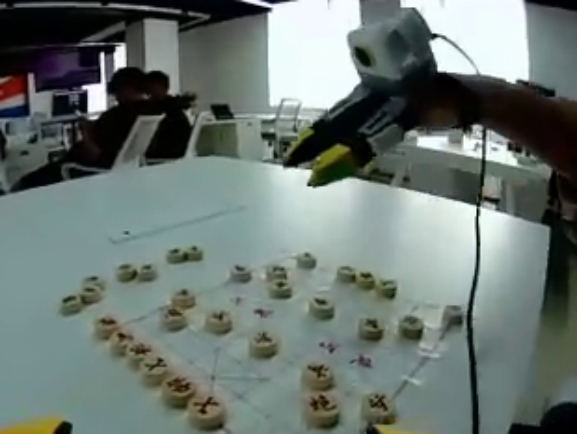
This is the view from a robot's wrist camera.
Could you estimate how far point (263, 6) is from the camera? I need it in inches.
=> 212.2in
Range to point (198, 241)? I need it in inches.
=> 23.3in
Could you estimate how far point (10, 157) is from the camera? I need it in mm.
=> 2377mm
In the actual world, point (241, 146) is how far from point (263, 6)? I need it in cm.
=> 267.6cm
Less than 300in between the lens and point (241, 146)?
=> Yes
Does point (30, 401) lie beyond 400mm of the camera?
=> No
